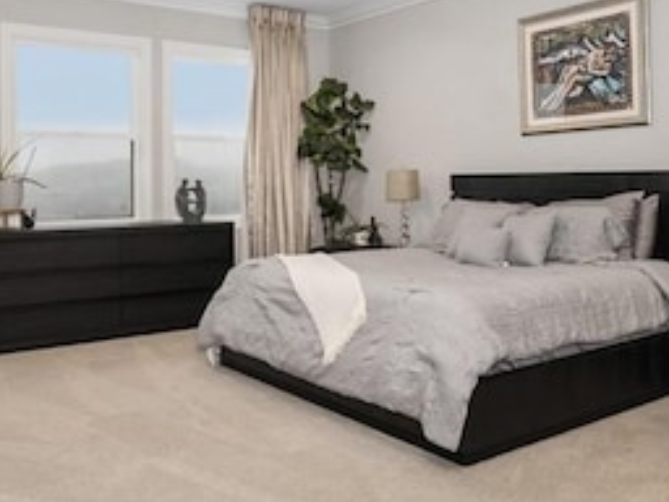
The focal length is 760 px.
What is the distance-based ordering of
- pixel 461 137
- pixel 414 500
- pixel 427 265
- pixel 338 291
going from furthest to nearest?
pixel 461 137 > pixel 427 265 > pixel 338 291 > pixel 414 500

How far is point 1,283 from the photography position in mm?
4833

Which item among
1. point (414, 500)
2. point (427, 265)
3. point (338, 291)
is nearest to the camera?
point (414, 500)

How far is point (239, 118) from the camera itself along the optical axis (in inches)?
252

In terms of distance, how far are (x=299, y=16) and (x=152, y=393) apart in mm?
3804

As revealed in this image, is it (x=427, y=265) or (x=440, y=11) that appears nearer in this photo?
(x=427, y=265)

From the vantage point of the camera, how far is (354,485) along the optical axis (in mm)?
2813

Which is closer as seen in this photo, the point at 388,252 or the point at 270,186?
the point at 388,252

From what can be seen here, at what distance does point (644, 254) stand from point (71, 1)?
4.27 meters

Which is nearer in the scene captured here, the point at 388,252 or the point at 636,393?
the point at 636,393

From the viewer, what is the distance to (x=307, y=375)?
3.68 meters

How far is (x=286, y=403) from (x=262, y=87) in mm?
3327

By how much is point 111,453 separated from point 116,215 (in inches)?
122

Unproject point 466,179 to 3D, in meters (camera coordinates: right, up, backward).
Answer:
(0.95, 0.53, -5.49)

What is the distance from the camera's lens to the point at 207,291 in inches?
224

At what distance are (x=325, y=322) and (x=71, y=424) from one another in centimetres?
122

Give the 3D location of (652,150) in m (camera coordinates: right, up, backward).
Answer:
(1.86, 0.60, -4.45)

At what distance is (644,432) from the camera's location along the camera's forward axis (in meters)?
3.32

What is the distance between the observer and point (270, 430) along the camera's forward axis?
134 inches

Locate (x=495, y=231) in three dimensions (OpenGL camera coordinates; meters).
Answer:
(0.91, 0.12, -4.34)

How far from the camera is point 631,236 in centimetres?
419

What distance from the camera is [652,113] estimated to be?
4.42 meters

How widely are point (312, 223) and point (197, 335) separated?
205 centimetres
